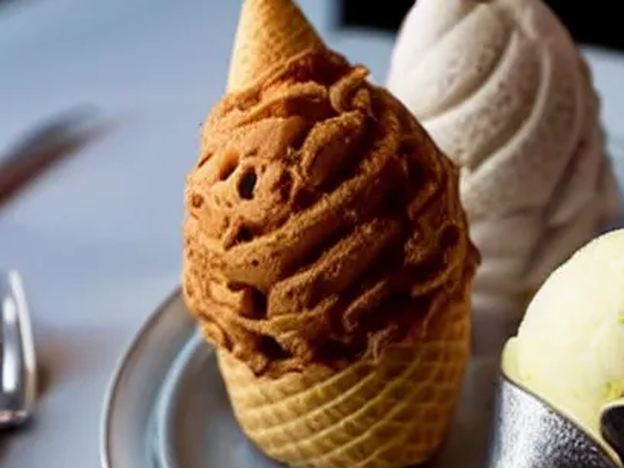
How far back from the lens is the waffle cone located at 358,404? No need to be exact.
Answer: 57 cm.
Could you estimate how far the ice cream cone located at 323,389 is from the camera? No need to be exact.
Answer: 56 cm.
